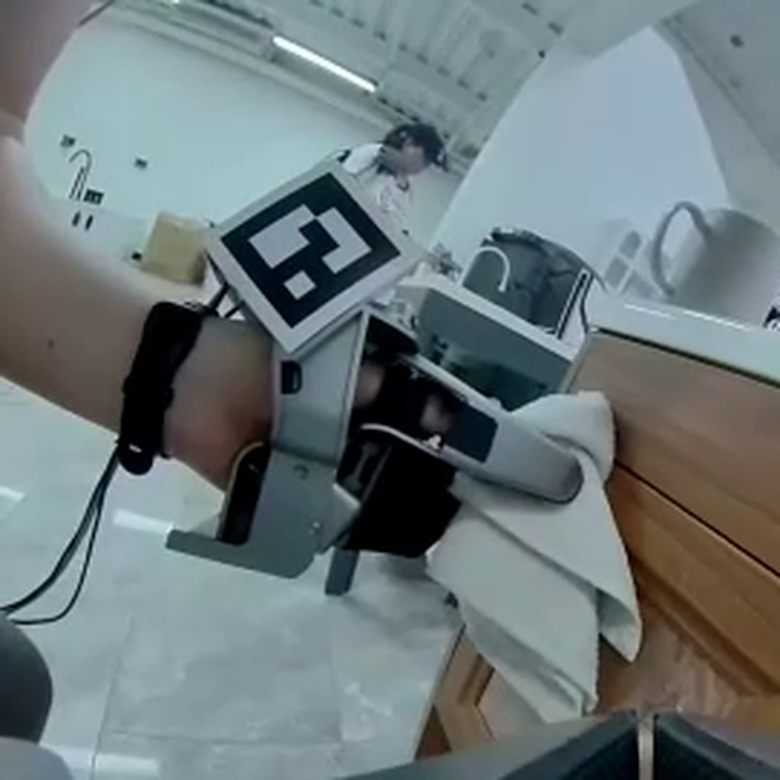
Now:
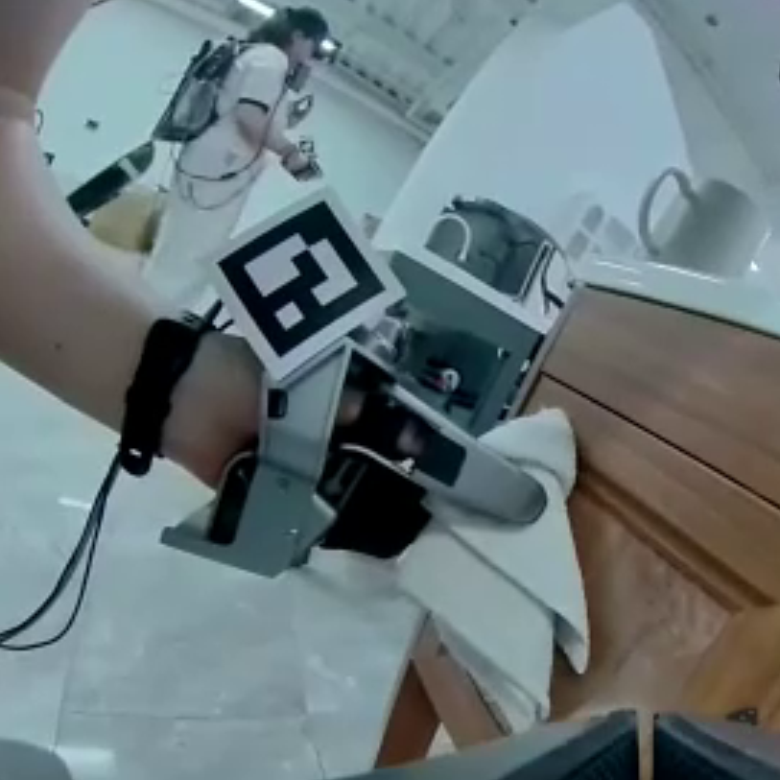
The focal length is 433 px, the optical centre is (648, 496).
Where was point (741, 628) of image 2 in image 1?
[750, 712]
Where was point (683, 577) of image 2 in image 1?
[692, 651]
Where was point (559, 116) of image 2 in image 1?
[591, 145]
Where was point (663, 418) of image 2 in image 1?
[673, 478]
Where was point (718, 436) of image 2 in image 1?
[729, 500]
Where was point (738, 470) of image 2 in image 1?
[749, 540]
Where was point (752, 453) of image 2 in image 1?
[765, 522]
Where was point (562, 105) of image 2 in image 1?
[594, 134]
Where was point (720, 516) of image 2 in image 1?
[731, 590]
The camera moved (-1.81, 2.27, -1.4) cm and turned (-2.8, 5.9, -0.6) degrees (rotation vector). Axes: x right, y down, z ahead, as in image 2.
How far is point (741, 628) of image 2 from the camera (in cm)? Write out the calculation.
Same point in image 1: (750, 712)
Lens distortion: too large to triangulate
Depth: about 18.8 cm
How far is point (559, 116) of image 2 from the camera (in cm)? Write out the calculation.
Same point in image 1: (591, 145)
Lens distortion: too large to triangulate
Depth: about 259.3 cm
